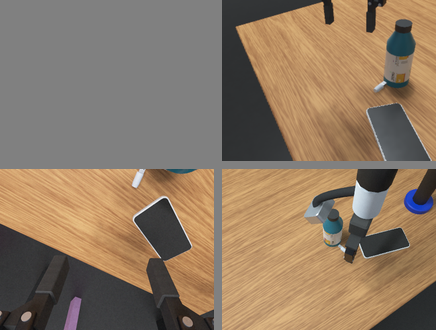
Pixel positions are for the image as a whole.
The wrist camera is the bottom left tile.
### Estimate depth: the plug at (138, 178). (in inches) Return JSON.
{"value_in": 7.9}

### please estimate depth for the phone at (162, 228)
(in inches) Return JSON.
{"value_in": 10.2}

### Work out whether the spot at pixel (59, 173) or the spot at pixel (128, 292) is the more distant one. Return JSON.
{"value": "spot at pixel (128, 292)"}

### distance from camera to the spot at pixel (29, 209)? (in inches) Return JSON.
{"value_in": 9.6}

### Report the depth value at the spot at pixel (174, 279). (in inches) Return JSON.
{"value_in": 14.4}

### Which lies at a shorter distance from the camera: the spot at pixel (129, 269) or the spot at pixel (151, 171)? Return JSON.
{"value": "spot at pixel (151, 171)"}

### In this photo, does the spot at pixel (103, 297) lie less than 200 inches from the point the shot was taken from? Return JSON.
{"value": true}

